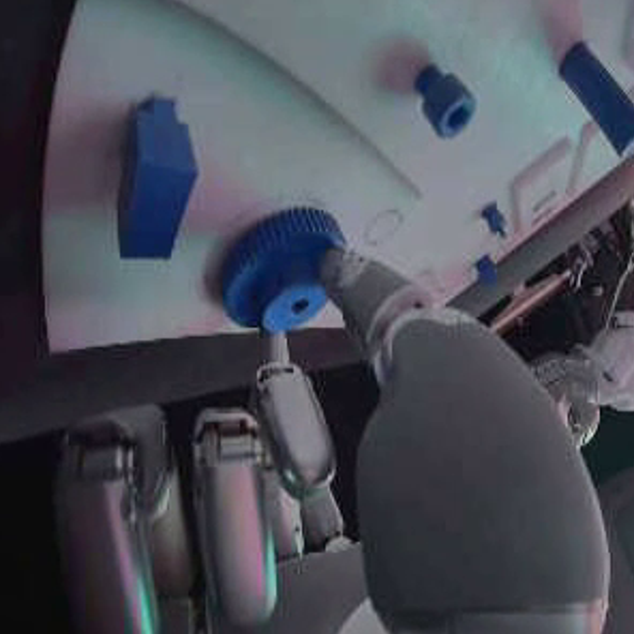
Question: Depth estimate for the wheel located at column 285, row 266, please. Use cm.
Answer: ~11.6 centimetres

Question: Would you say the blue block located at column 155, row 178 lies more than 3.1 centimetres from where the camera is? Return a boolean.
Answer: true

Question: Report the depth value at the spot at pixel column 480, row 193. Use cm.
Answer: ~16.5 centimetres

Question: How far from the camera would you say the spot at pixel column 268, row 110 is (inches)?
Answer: ~3.0 inches

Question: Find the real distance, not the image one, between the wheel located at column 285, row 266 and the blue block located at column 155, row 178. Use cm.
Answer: ~6.8 centimetres

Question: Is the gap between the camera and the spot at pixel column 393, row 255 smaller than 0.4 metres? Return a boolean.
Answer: true

